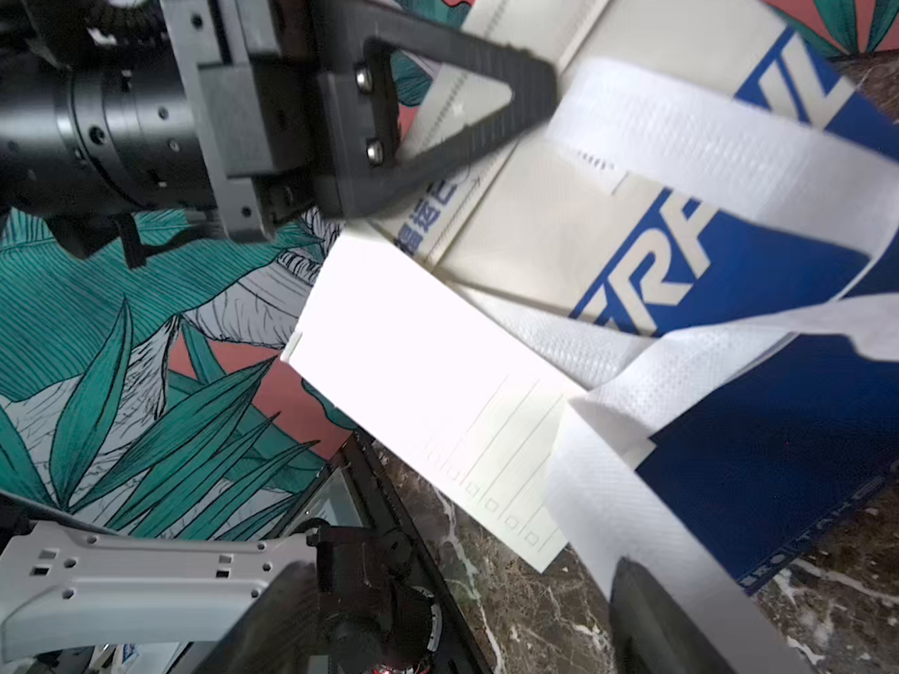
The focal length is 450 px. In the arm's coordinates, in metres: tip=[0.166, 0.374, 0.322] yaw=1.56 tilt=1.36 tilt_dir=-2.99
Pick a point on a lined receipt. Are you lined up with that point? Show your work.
Lined receipt: pixel (401, 352)
Going straight down, the gripper lands: below the image
Gap right in the image ≈ -0.040 m
Gap up in the image ≈ 0.093 m
Image right, in the arm's axes = (cos(yaw), sin(yaw)) = (cos(1.56), sin(1.56)) = (0.011, 1.000)
Image up, in the arm's axes = (-sin(yaw), cos(yaw)) = (-1.000, 0.011)
Move = gap right × image right + gap up × image up = -0.040 × (0.011, 1.000) + 0.093 × (-1.000, 0.011) = (-0.093, -0.039) m
Goal = tip + move = (0.166, 0.374) + (-0.093, -0.039) = (0.073, 0.335) m
Distance to move = √((-0.093)² + (-0.039)²) = 0.101 m
Lined up (within 0.02 m)? 0.101 ≥ 0.02, so no
